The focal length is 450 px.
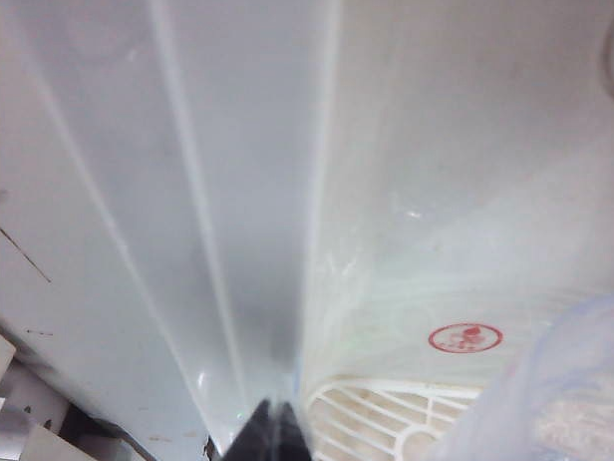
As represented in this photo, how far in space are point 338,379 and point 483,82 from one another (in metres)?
0.154

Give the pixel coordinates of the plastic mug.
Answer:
(576, 390)

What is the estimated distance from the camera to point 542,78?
83mm

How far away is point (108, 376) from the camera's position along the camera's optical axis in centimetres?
27.7

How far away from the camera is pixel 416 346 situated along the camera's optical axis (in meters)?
0.176

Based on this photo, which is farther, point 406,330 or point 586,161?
point 406,330

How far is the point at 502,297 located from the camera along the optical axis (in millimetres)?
145

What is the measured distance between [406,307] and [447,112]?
0.081 m

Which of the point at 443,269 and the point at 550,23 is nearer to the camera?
the point at 550,23

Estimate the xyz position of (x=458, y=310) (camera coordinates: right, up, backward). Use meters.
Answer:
(0.051, -0.027, -0.153)

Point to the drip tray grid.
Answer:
(387, 429)

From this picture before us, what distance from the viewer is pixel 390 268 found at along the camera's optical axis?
13.8cm

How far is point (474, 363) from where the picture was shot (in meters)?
0.184

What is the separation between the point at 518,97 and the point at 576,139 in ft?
0.059

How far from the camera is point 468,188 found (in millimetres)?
108

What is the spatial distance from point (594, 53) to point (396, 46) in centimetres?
3.4

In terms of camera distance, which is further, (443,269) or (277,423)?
(443,269)

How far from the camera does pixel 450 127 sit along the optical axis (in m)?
0.095

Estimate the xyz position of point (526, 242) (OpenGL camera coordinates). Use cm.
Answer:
(6.0, -0.3, -12.2)
